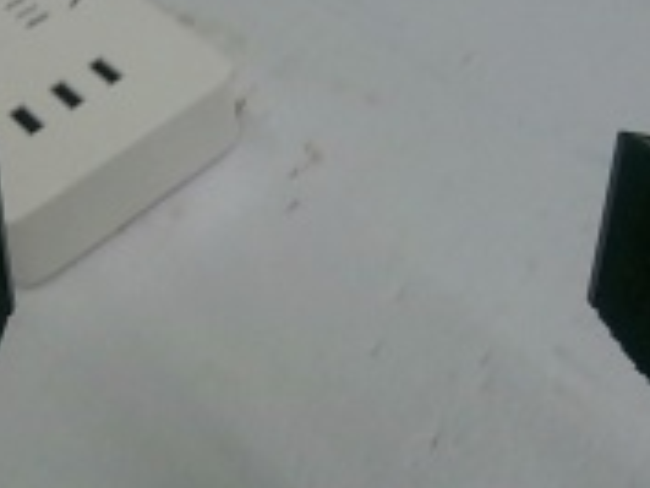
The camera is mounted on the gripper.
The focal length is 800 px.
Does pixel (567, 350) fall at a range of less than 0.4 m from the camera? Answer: yes
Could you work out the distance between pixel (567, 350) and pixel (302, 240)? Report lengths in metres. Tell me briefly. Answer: Straight-line distance, pixel (567, 350) to pixel (302, 240): 0.076 m.
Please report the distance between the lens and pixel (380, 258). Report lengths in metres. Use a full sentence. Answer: Pixel (380, 258) sits 0.229 m from the camera.
